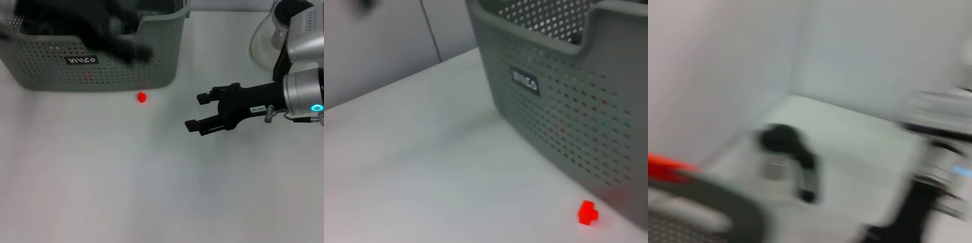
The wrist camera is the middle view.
What's the distance to the red block at (587, 213) from the camera position? Report lengths in centimetres. Leave out the unit. -> 30.2
How wide must the gripper open to fit around the red block at (587, 213)? Report lengths in centimetres. Leave out the unit. -> 1.8
